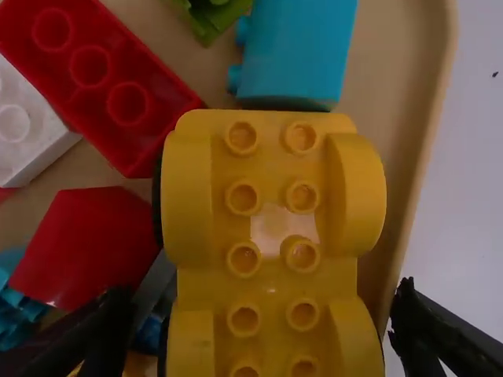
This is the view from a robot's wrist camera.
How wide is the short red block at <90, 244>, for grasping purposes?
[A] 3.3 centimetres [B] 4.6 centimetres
[A]
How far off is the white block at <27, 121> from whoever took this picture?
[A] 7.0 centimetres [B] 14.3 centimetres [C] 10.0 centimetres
[C]
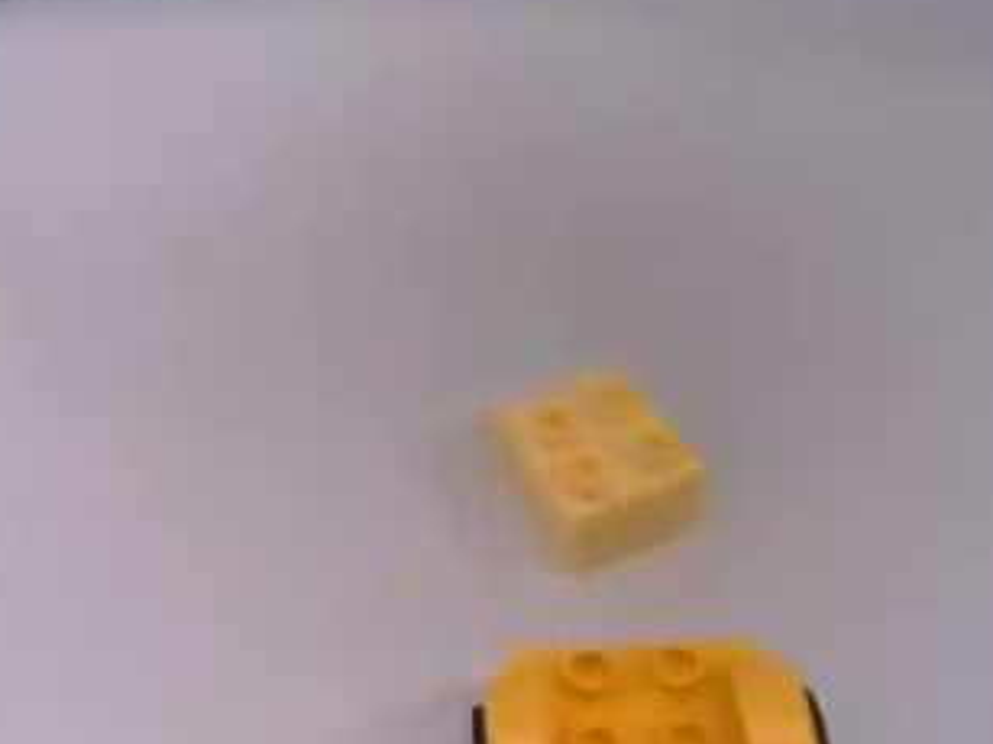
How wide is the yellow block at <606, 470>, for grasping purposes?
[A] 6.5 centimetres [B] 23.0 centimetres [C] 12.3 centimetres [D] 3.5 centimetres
[D]
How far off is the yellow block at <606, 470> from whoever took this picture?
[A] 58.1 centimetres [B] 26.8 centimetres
[B]
